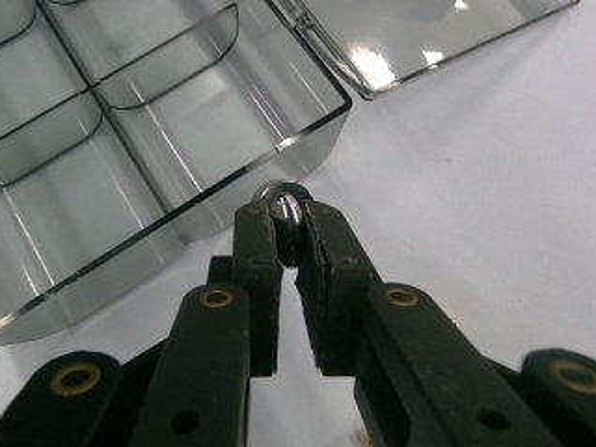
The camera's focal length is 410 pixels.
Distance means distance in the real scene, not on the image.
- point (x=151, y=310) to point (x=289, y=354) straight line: 51 mm.
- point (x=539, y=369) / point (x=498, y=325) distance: 97 mm.
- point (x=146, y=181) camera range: 148 mm.
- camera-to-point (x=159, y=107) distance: 156 mm.
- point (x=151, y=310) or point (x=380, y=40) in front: Point (x=151, y=310).
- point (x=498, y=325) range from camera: 147 mm.
